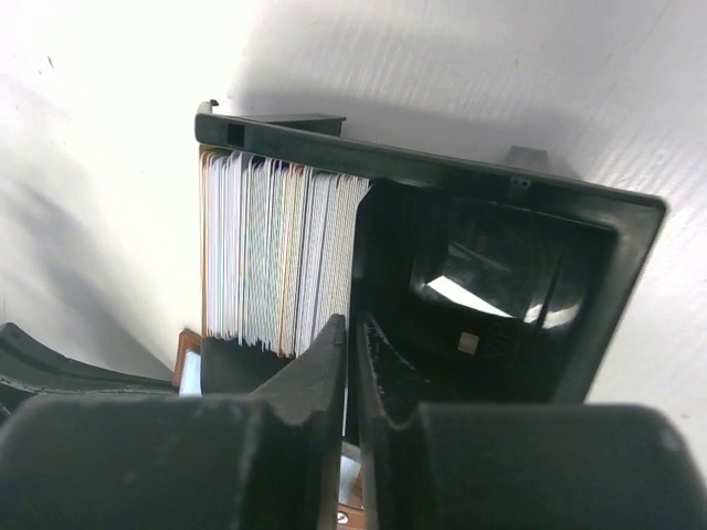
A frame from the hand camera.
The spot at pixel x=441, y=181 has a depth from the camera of 4.8 in.
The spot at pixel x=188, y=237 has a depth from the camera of 10.7 in.
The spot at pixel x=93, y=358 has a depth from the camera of 14.1 in.
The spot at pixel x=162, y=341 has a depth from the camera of 12.6 in.
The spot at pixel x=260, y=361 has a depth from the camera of 7.1 in.
